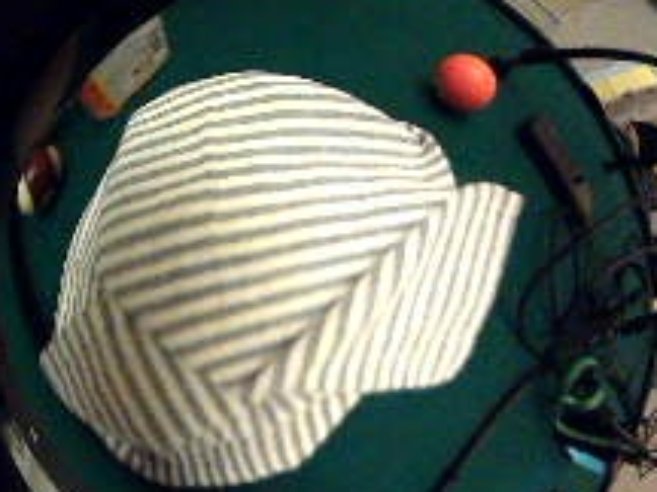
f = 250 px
Q1. How far does the spot at (433, 426) sit from the spot at (348, 390)? I need it in centimeters.
A1. About 6.9 cm

Q2. From the camera, how far is the spot at (433, 426)? I need it in centimeters.
A2. About 12.5 cm

Q3. Please compare the spot at (348, 390) and the spot at (491, 220) and say which is nearer to the camera.
A3. The spot at (348, 390)

